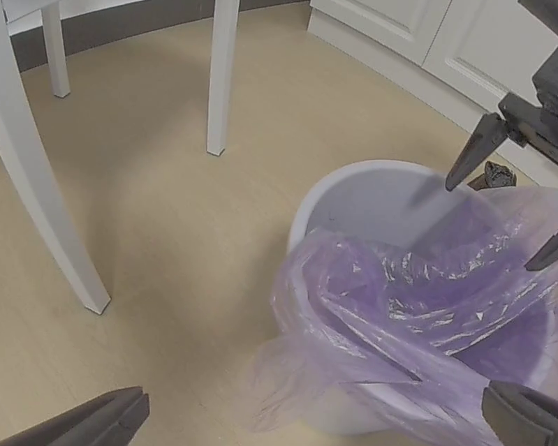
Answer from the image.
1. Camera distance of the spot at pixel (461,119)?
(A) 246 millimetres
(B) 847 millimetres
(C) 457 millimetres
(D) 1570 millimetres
B
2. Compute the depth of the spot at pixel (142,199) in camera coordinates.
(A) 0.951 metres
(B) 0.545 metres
B
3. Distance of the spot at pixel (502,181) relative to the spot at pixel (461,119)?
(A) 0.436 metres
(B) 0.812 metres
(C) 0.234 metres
A
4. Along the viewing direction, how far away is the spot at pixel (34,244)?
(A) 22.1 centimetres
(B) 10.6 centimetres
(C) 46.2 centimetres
C
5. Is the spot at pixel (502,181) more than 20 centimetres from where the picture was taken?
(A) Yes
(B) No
A
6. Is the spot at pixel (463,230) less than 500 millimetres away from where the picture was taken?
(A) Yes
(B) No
A
